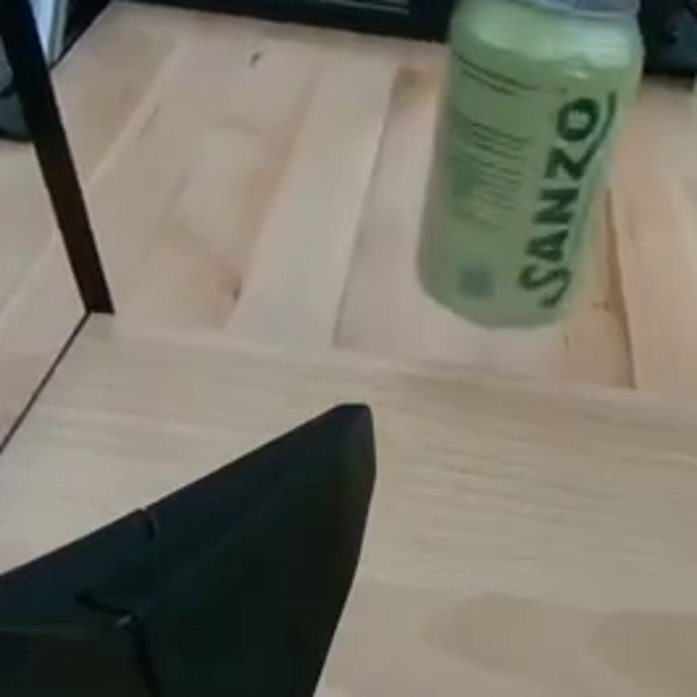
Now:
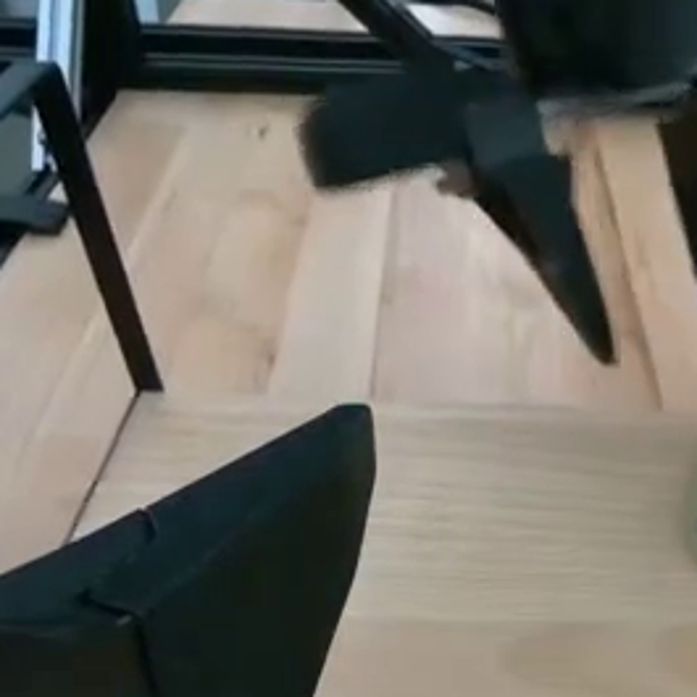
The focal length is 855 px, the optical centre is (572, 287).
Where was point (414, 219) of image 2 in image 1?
[400, 163]
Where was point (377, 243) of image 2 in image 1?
[359, 184]
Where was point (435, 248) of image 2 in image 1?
[418, 195]
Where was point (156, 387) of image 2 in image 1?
[107, 310]
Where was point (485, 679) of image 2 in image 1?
[413, 646]
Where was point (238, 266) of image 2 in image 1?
[212, 194]
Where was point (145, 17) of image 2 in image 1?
out of view
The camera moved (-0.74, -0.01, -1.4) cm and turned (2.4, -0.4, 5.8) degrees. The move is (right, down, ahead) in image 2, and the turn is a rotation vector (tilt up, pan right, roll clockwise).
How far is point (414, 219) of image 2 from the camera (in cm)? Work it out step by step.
In image 1: (400, 163)
Lens distortion: small
With the camera's turn undone = (400, 163) rotated by (-2.4, 0.4, -5.8) degrees = (397, 217)
Parallax in x = 397 - 414 = -17 px
Pixels from centre = 397 - 572 = -175 px
Depth = (focal length * move right - pixels from centre * move ahead) / parallax = (855 * (-0.74) - (-175) * (-1.4)) / (-17) = (-632.7 - 245) / (-17) = -877.7 / (-17) = 51.6 cm
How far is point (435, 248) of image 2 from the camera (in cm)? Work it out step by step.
In image 1: (418, 195)
Lens distortion: small
With the camera's turn undone = (418, 195) rotated by (-2.4, 0.4, -5.8) degrees = (418, 247)
Parallax in x = 418 - 435 = -17 px
Pixels from centre = 418 - 572 = -154 px
Depth = (focal length * move right - pixels from centre * move ahead) / parallax = (855 * (-0.74) - (-154) * (-1.4)) / (-17) = (-632.7 - 215.6) / (-17) = -848.3 / (-17) = 49.9 cm
